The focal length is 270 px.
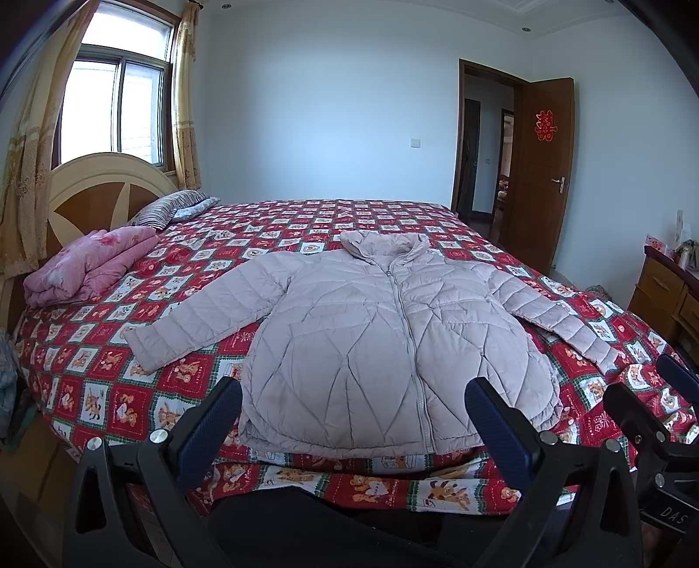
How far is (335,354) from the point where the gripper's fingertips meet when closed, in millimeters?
261

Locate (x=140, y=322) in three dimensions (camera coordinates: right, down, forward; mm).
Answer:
(-475, 48, 465)

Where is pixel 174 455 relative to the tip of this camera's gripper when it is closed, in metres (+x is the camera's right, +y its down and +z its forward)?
(-0.053, 0.011, -0.073)

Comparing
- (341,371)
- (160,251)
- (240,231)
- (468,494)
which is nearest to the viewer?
(468,494)

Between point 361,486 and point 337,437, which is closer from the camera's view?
point 361,486

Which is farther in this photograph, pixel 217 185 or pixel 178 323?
pixel 217 185

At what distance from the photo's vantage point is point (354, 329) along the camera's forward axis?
1.407 feet

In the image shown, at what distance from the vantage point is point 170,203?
125.8 centimetres

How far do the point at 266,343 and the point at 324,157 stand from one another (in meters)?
2.357

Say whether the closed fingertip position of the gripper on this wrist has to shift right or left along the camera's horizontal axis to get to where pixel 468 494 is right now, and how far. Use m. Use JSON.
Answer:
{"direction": "right", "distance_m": 0.137}

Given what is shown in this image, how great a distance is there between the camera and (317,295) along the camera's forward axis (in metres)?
0.499

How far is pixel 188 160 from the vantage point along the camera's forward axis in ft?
5.314

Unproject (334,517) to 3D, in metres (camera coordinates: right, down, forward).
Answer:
(-0.017, 0.214, 0.204)

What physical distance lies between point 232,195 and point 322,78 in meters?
1.471

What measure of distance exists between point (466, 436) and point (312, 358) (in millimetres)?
244

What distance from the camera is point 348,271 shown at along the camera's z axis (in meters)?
0.616

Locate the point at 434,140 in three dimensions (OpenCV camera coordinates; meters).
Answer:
(0.801, -1.565, 2.193)

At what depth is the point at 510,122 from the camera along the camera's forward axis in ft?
10.496

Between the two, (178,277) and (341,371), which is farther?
(178,277)

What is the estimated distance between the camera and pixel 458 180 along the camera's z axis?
240.2 centimetres

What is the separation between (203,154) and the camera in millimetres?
2104

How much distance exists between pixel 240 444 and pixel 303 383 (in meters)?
0.125

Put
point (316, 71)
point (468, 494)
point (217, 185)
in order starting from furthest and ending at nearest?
point (217, 185), point (316, 71), point (468, 494)

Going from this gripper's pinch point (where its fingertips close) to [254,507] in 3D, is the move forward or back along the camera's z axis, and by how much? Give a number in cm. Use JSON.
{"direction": "forward", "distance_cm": 8.6}

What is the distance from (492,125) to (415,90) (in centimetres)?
233.2

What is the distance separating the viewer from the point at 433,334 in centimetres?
42.8

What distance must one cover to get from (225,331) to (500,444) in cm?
49.6
